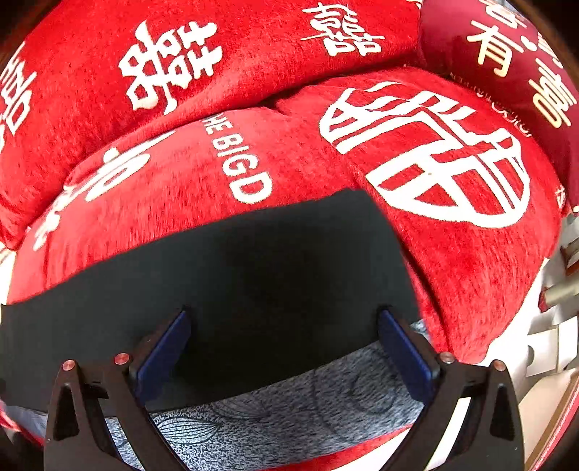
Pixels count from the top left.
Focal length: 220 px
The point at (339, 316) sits 4.1 inches from the camera.
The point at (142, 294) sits 4.7 inches from the camera.
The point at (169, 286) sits 4.7 inches from the camera.
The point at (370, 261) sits 4.4 inches from the camera.
